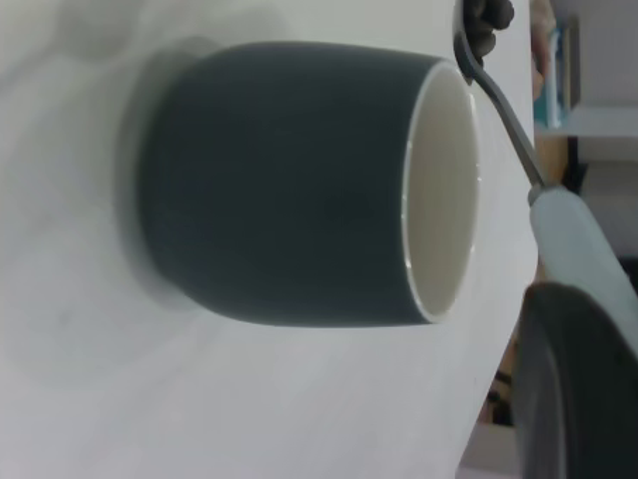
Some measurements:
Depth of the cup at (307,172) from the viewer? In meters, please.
0.245

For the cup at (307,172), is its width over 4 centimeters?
yes

